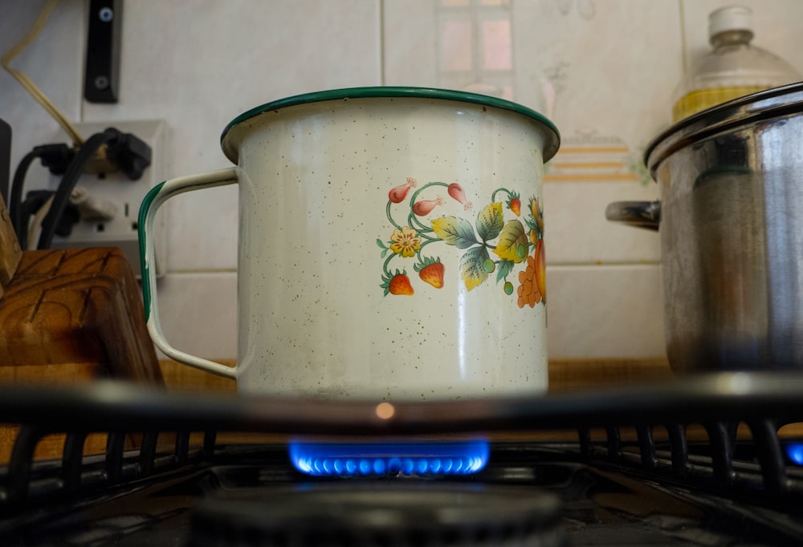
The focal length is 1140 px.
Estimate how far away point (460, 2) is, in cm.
66.5
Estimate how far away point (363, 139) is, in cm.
44.3
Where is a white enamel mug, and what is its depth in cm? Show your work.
Location: (383, 245)
Opposite edges: (142, 254), (540, 238)
Span in pixels = √((540 − 142)² + (254 − 238)²) = 398 px
Real span ≈ 15.5 cm
Distance from the camera = focal length × real span / span in pixels = 1140 × 15.5 / 398 = 44.4 cm
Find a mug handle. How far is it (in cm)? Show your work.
Location: (150, 261)
Opposite edges: (173, 358), (174, 179)
Span in pixels = √((174 − 173)² + (358 − 179)²) = 179 px
Real span ≈ 7.6 cm
Distance from the camera = focal length × real span / span in pixels = 1140 × 7.6 / 179 = 48.4 cm
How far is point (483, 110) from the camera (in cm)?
44.9
